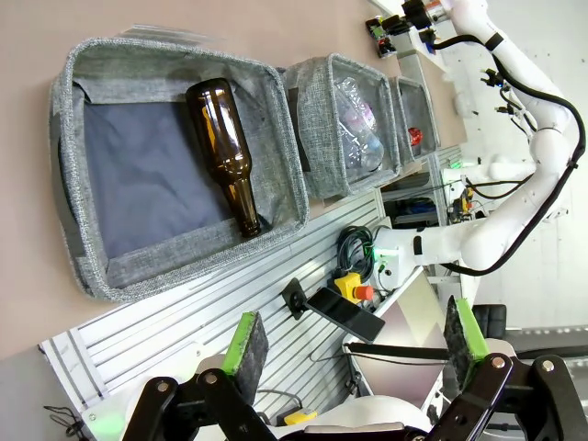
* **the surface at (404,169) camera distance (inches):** 33.8
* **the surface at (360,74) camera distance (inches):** 23.4
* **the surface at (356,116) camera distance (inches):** 24.5
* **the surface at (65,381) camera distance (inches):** 13.6
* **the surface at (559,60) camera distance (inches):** 85.7
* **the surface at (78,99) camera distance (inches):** 10.3
